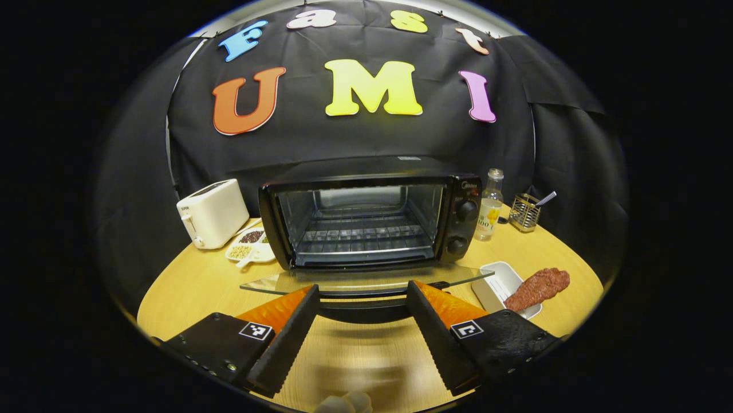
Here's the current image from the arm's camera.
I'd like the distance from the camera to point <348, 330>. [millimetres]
~191 mm.
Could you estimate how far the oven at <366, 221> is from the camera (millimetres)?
~384 mm.
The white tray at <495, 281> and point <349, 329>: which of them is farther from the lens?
The white tray at <495, 281>.
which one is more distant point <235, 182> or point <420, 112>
Point <420, 112>.
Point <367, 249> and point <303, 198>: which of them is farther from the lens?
Point <303, 198>.
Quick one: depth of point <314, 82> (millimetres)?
~441 mm.
